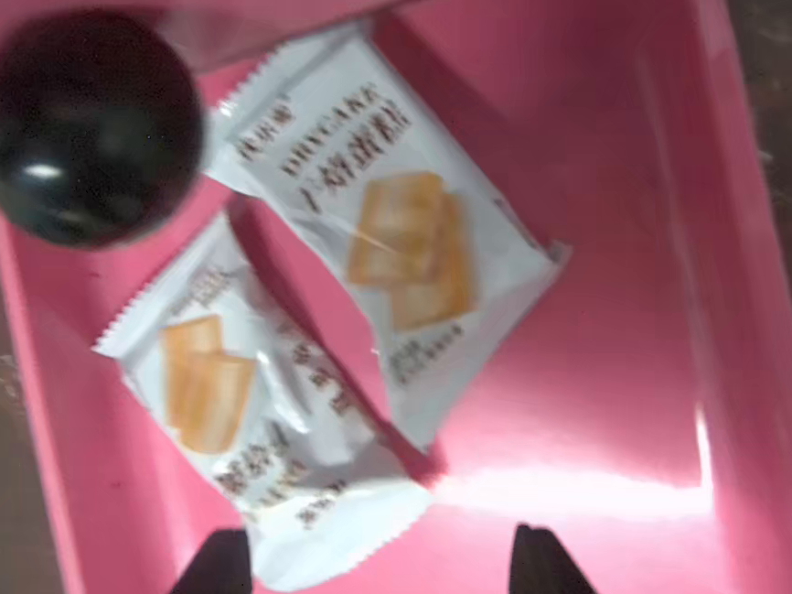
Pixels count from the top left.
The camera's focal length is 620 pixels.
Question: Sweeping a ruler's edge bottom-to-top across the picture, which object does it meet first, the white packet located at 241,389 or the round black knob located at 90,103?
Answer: The white packet.

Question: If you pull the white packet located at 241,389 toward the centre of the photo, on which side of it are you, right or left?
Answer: Right.

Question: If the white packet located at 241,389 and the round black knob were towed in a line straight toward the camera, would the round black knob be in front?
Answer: Yes.

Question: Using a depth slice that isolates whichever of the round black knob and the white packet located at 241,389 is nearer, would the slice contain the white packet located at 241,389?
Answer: No.

